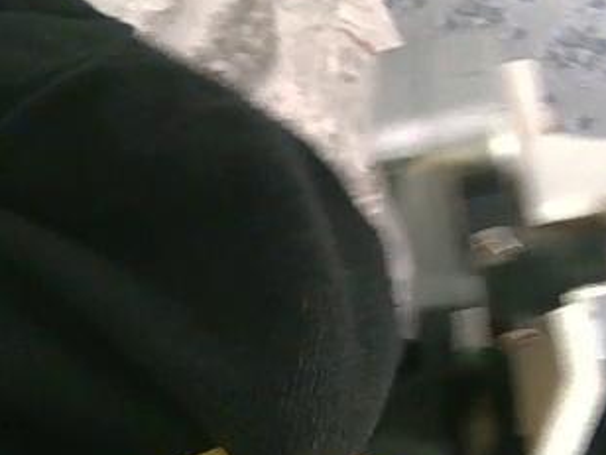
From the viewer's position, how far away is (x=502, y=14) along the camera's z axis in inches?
24.78

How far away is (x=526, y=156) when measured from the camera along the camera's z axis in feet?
0.381

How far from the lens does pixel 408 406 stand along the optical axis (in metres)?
0.159

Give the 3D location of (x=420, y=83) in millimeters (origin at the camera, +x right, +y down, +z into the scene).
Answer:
(20, -25, 135)

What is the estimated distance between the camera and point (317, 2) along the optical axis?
1.739 feet

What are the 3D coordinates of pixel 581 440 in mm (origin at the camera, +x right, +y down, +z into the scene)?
(53, 40, 151)

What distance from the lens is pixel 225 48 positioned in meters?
0.446

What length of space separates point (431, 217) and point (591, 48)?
542mm

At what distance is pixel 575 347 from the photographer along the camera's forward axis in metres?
0.137

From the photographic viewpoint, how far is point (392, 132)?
0.412ft

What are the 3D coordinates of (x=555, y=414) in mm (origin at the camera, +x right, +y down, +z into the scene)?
(46, 34, 145)

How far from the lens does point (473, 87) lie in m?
0.130

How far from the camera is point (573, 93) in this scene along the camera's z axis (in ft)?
2.073
